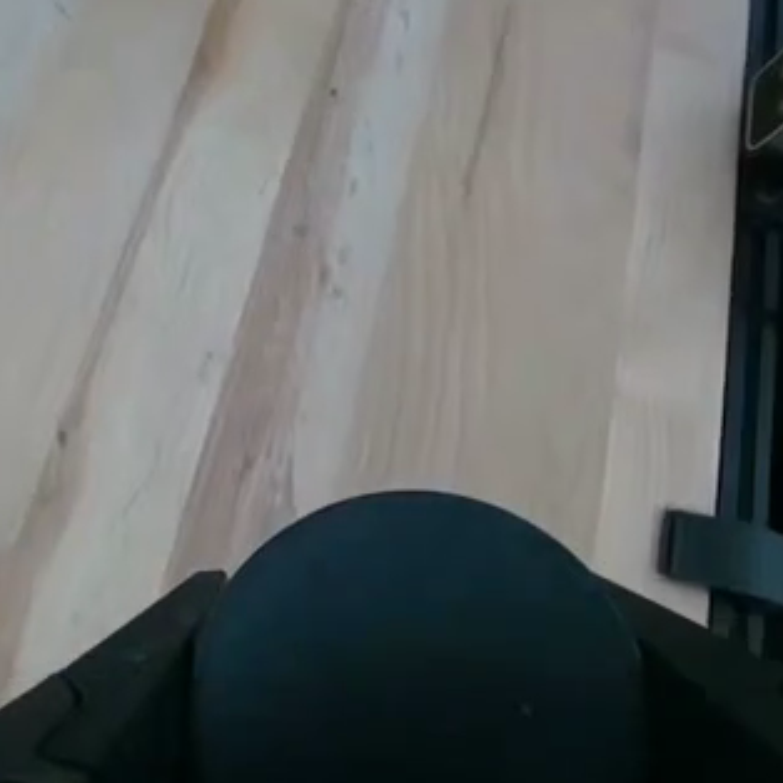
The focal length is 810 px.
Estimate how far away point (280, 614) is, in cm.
7.7
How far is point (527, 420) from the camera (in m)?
0.294
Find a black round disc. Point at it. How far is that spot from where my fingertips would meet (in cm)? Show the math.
Where the fingertips would meet: at (388, 599), depth ≈ 11.0 cm
Black round disc: at (412, 694), depth ≈ 7.4 cm
Ahead = object depth - fingertip depth = 7.4 - 11.0 = -3.6 cm
Right of the fingertips ≈ -0.1 cm
Down from the fingertips ≈ 0.2 cm
Straight-line distance = sqrt(ahead^2 + right^2 + down^2) = sqrt((-3.6)^2 + (-0.1)^2 + 0.2^2) = 3.6 cm
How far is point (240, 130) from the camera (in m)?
0.313
